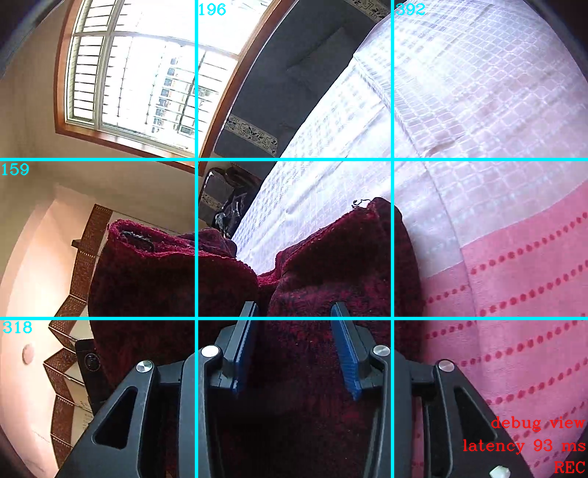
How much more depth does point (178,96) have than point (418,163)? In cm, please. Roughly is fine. 112
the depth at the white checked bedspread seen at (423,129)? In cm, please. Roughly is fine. 13
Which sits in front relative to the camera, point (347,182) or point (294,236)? point (347,182)
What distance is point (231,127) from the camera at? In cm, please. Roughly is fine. 118
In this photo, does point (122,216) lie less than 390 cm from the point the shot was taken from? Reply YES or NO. YES
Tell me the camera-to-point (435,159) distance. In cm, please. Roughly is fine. 12
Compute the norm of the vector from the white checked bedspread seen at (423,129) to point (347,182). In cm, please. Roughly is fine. 10
